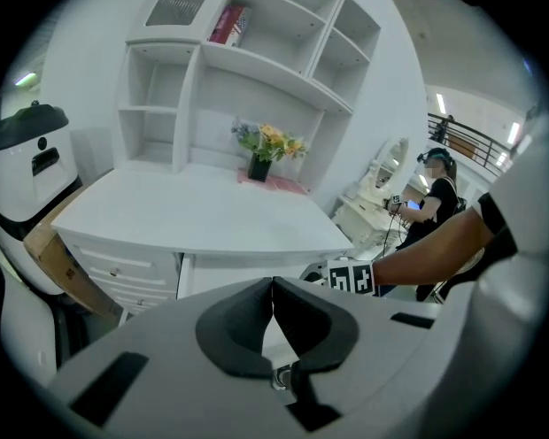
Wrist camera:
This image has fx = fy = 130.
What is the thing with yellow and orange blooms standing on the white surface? It is a bunch of flowers in a dark vase.
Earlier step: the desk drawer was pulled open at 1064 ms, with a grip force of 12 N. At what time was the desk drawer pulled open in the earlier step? 1064 ms.
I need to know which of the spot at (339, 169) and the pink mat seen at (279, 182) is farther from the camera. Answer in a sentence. That's the spot at (339, 169).
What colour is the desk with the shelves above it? White.
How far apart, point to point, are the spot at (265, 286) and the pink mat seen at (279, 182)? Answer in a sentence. I'd say 72.8 cm.
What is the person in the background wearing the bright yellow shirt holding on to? The person's shirt is black, not yellow.
